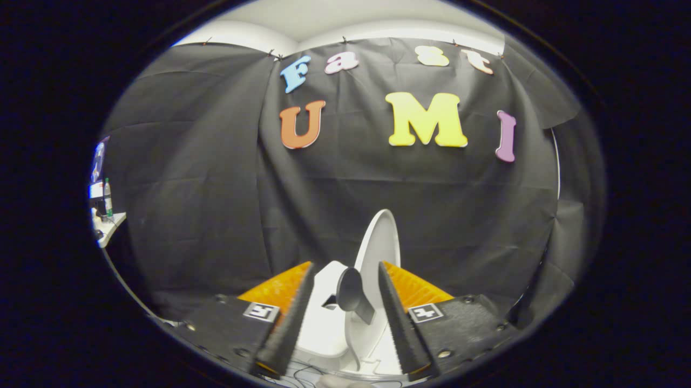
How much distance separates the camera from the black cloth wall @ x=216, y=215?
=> 85.8 centimetres.
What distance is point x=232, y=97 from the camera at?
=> 72.3 centimetres.
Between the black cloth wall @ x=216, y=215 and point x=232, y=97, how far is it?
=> 88.7 centimetres.
